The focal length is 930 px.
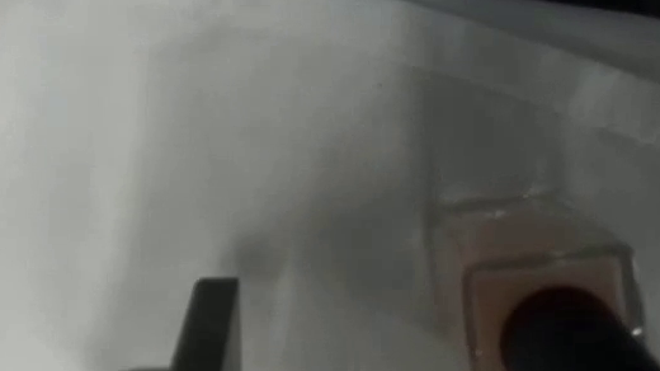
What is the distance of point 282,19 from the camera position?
176 mm

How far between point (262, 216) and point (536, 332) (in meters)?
0.066

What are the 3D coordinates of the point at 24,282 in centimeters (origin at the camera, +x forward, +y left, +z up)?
(18.5, 6.1, -1.9)

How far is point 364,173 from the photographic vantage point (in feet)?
0.594

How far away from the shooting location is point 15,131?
180 mm

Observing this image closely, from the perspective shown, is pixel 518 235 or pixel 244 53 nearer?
pixel 518 235

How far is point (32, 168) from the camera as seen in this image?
0.181 metres

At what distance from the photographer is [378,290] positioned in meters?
0.185

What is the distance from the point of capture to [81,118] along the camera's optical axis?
0.589ft

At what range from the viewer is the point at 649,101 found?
0.582 feet

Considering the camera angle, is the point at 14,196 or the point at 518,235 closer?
the point at 518,235

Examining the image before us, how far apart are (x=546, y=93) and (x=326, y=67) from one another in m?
0.042

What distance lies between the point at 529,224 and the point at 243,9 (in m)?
0.066

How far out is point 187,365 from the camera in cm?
12.7

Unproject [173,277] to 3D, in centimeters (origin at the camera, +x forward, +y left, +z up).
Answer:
(18.5, 3.1, -1.8)

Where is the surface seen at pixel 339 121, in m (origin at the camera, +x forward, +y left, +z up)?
(0.180, -0.002, 0.012)

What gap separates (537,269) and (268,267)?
0.060 m

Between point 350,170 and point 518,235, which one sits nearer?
point 518,235

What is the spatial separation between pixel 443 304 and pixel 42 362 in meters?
0.081

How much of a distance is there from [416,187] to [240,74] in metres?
0.041

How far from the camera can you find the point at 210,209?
0.599 feet
